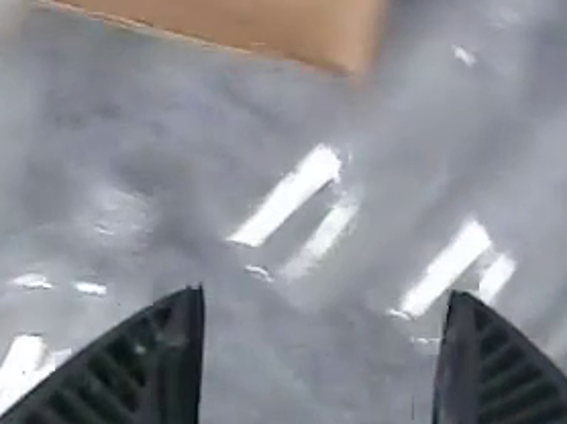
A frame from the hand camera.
The camera sees the point at (x=392, y=82) at a depth of 10.6 in.
The z-distance from the camera to the point at (x=56, y=131) is 10.4 in.
The depth of the point at (x=488, y=121) is 10.7 in.
In this image, the depth of the point at (x=384, y=90) is roughly 10.6 in.
The Euclidean distance from the point at (x=211, y=414) to the point at (x=384, y=90) measures 4.3 in.
